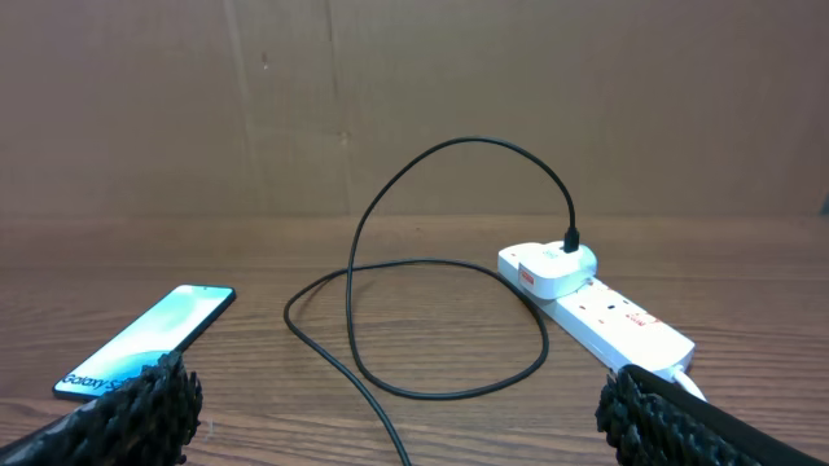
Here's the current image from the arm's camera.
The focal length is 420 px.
Is the phone located at [162, 332] on the left or right of the gripper as seen in the photo? Answer: Left
The phone located at [162, 332]: still ahead of the fingertips after they advance 400 mm in the direction they face? Answer yes or no. Answer: No
